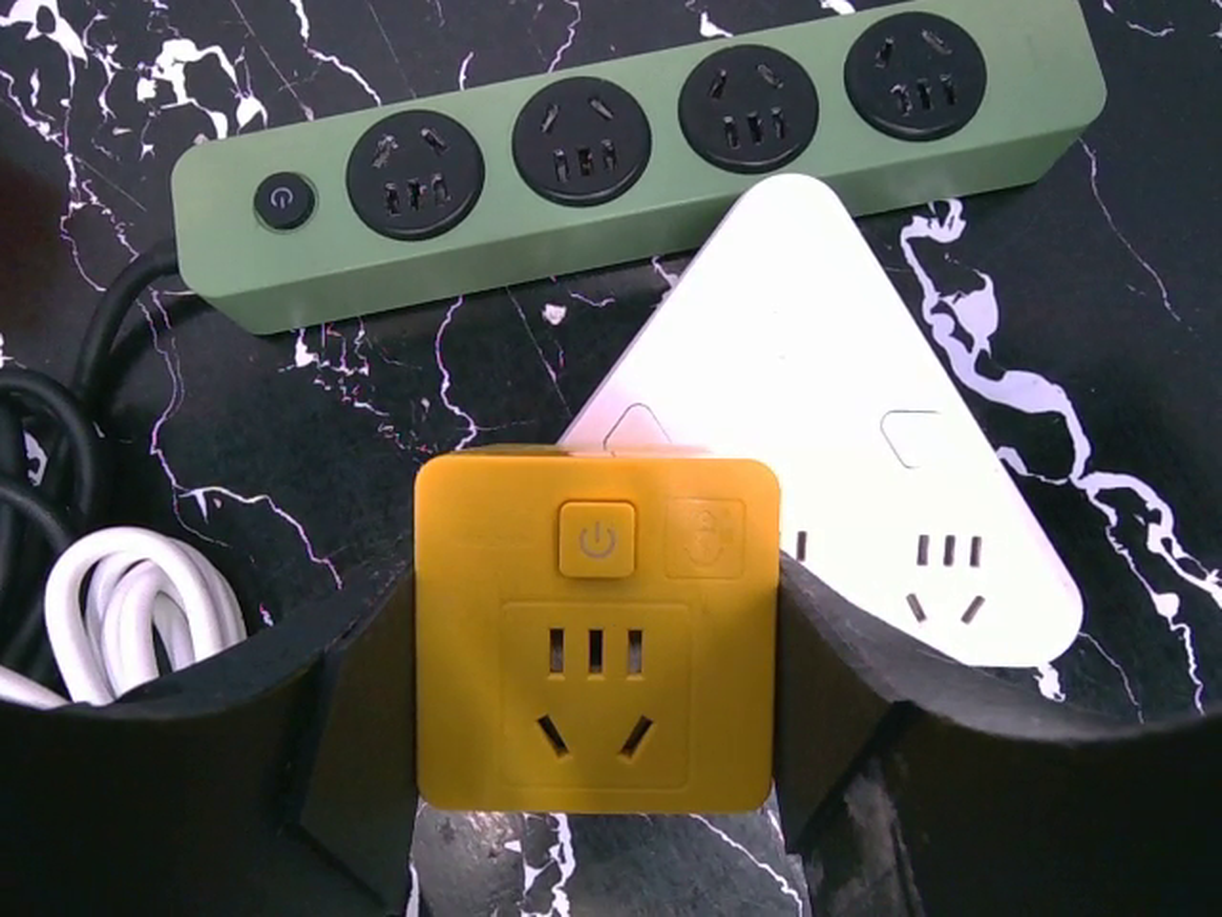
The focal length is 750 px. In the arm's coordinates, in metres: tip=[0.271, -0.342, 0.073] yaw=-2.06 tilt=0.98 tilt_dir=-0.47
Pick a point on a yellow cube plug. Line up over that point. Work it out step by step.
Yellow cube plug: at (596, 631)
Where the gripper would land: (604, 562)
Error right in the picture ≈ 0.000 m
Error up in the picture ≈ -0.010 m
Picture right, in the arm's axes = (cos(yaw), sin(yaw)) = (cos(-2.06), sin(-2.06)) = (-0.470, -0.883)
Picture up, in the arm's axes = (-sin(yaw), cos(yaw)) = (0.883, -0.470)
Move = error right · picture right + error up · picture up = 0.000 · (-0.470, -0.883) + (-0.010) · (0.883, -0.470) = (-0.009, 0.005) m
New position = tip + move = (0.271, -0.342) + (-0.009, 0.005) = (0.262, -0.337) m
Length of the move = √((-0.009)² + 0.005²) = 0.010 m
Lined up before the move (within 0.02 m)? 0.010 < 0.02, so yes
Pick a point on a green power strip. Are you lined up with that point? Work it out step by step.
Green power strip: at (631, 153)
Where the gripper would land: (604, 562)
Error right in the picture ≈ 0.005 m
Error up in the picture ≈ 0.105 m
Picture right, in the arm's axes = (cos(yaw), sin(yaw)) = (cos(-2.06), sin(-2.06)) = (-0.470, -0.883)
Picture up, in the arm's axes = (-sin(yaw), cos(yaw)) = (0.883, -0.470)
Move = error right · picture right + error up · picture up = 0.005 · (-0.470, -0.883) + 0.105 · (0.883, -0.470) = (0.090, -0.054) m
New position = tip + move = (0.271, -0.342) + (0.090, -0.054) = (0.361, -0.396) m
Length of the move = √(0.090² + (-0.054)²) = 0.105 m
Lined up (within 0.02 m)? 0.105 ≥ 0.02, so no
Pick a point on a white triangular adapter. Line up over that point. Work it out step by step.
White triangular adapter: at (839, 478)
Where the gripper would land: (604, 562)
Error right in the picture ≈ 0.054 m
Error up in the picture ≈ 0.020 m
Picture right, in the arm's axes = (cos(yaw), sin(yaw)) = (cos(-2.06), sin(-2.06)) = (-0.470, -0.883)
Picture up, in the arm's axes = (-sin(yaw), cos(yaw)) = (0.883, -0.470)
Move = error right · picture right + error up · picture up = 0.054 · (-0.470, -0.883) + 0.020 · (0.883, -0.470) = (-0.008, -0.057) m
New position = tip + move = (0.271, -0.342) + (-0.008, -0.057) = (0.263, -0.399) m
Length of the move = √((-0.008)² + (-0.057)²) = 0.058 m
Lined up before the move (within 0.02 m)? 0.058 ≥ 0.02, so no
